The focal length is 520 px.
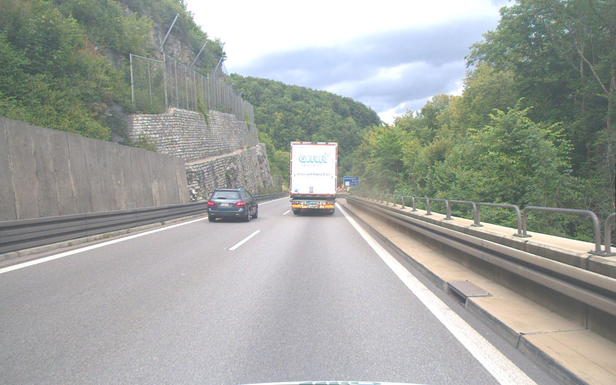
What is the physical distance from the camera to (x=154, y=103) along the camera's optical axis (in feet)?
100

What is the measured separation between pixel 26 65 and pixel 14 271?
1434 centimetres

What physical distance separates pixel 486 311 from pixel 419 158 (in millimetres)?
29026

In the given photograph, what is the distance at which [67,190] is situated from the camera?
48.9ft

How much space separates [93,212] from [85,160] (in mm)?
2056

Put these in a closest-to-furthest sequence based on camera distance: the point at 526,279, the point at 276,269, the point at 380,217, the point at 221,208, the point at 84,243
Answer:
the point at 526,279
the point at 276,269
the point at 84,243
the point at 221,208
the point at 380,217

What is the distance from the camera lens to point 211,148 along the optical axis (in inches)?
1610

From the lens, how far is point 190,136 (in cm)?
3487

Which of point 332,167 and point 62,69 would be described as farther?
point 332,167

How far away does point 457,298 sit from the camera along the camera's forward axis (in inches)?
291

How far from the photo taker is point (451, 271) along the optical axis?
348 inches

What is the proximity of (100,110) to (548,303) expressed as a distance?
23.7 meters

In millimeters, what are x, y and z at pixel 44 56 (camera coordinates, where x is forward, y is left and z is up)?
(21233, 11018, 5175)

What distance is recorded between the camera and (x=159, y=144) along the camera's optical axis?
1149 inches

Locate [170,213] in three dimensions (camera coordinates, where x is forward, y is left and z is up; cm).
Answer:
(2281, 629, -102)

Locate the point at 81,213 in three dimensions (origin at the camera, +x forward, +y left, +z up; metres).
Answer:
(15.61, 6.99, -0.68)

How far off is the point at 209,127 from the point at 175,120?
406 inches

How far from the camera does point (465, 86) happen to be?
2209 inches

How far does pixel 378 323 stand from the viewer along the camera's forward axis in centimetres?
598

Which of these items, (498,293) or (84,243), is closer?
(498,293)

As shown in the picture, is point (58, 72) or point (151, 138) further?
point (151, 138)

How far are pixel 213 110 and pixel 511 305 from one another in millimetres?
42502

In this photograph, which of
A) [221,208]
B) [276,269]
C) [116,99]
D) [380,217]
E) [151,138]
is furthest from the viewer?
[151,138]
